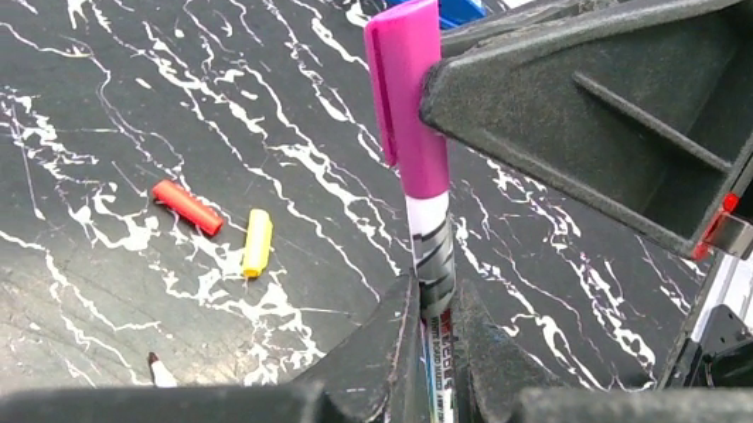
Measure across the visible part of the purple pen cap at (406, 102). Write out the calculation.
Physical size ≈ 4.0 cm
Endpoints: (400, 4), (412, 196)
Apparent size = √((412 − 400)² + (196 − 4)²) = 192 px
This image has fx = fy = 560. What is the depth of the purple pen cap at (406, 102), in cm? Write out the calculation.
Depth = focal length × physical size / apparent size = 560 × 4.0 / 192 = 11.7 cm
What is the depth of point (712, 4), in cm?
12.1
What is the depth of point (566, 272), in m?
0.471
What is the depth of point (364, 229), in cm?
38.9
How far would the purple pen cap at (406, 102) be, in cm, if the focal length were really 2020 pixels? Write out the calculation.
Depth = focal length × physical size / apparent size = 2020 × 4.0 / 192 = 42.1 cm
